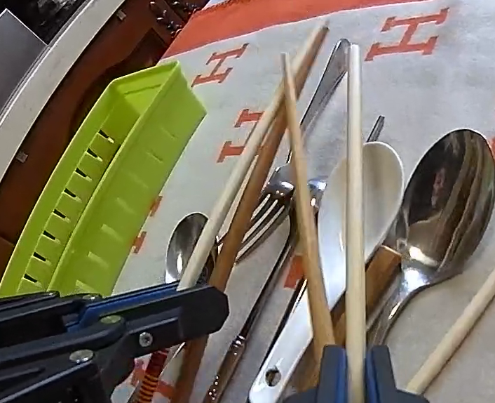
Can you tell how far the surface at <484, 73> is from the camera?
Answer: 194mm.
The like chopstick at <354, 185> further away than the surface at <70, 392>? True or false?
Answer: True.
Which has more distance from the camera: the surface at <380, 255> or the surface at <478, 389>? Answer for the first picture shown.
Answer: The surface at <380, 255>.
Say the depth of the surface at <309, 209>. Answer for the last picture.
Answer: 160mm.
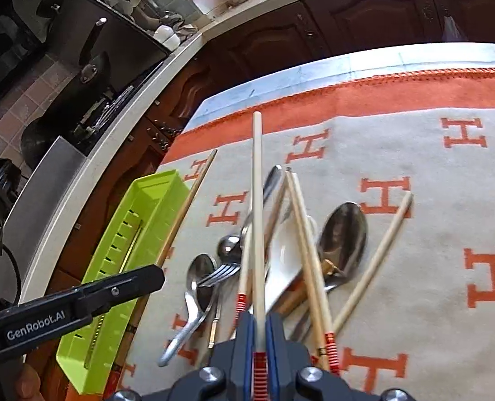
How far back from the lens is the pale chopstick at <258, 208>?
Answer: 155mm.
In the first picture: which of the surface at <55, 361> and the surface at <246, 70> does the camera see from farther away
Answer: The surface at <246, 70>.
